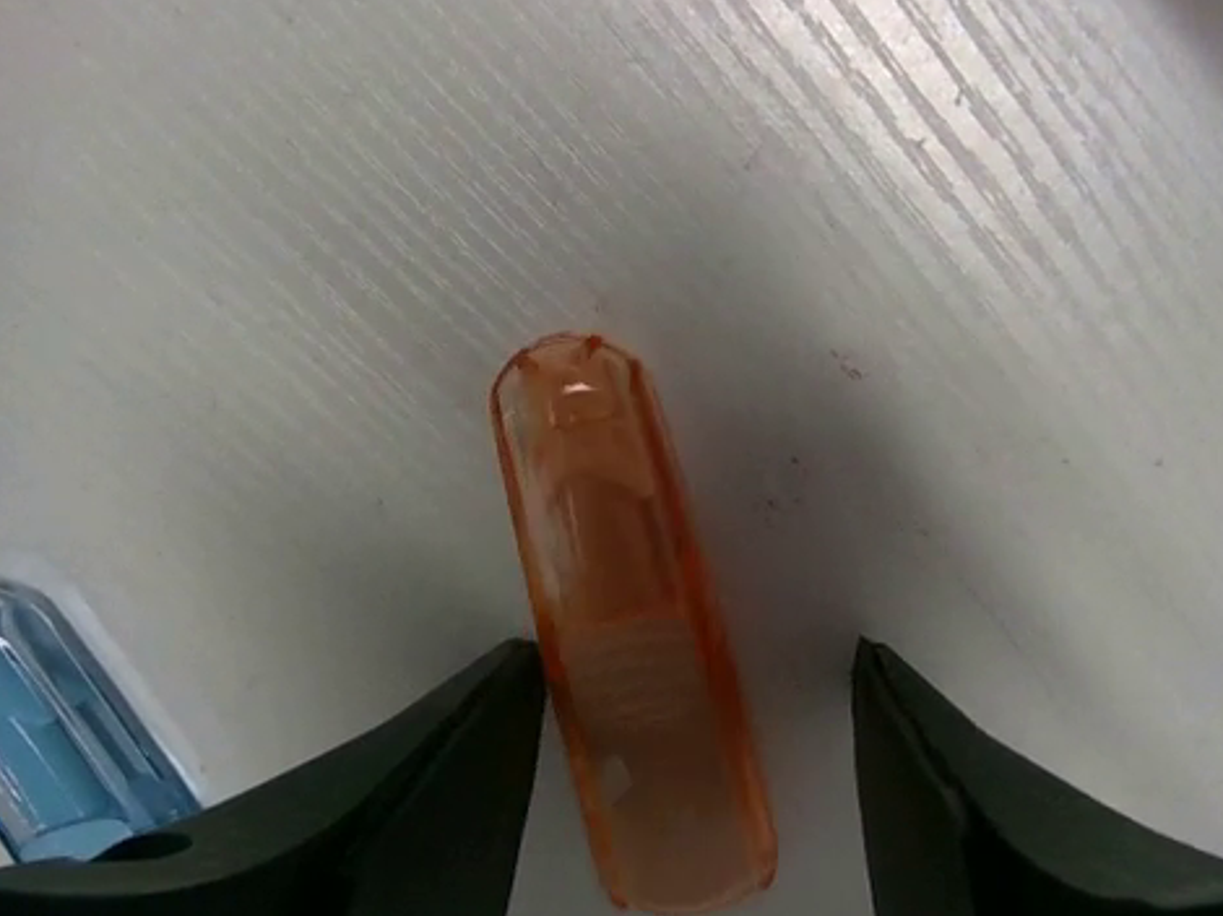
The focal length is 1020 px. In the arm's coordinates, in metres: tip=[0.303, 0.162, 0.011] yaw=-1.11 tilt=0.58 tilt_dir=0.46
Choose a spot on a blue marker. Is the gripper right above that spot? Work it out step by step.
Blue marker: pixel (35, 719)
Going straight down, the gripper lands at: (694, 664)
Gap right in the image ≈ -0.095 m
Gap up in the image ≈ -0.007 m
Image right, in the arm's axes = (cos(yaw), sin(yaw)) = (cos(-1.11), sin(-1.11)) = (0.445, -0.896)
Image up, in the arm's axes = (-sin(yaw), cos(yaw)) = (0.896, 0.445)
Move = gap right · image right + gap up · image up = -0.095 · (0.445, -0.896) + (-0.007) · (0.896, 0.445) = (-0.049, 0.082) m
New position = tip + move = (0.303, 0.162) + (-0.049, 0.082) = (0.254, 0.244) m
Length of the move = √((-0.049)² + 0.082²) = 0.096 m
Lined up (within 0.02 m)? 0.096 ≥ 0.02, so no
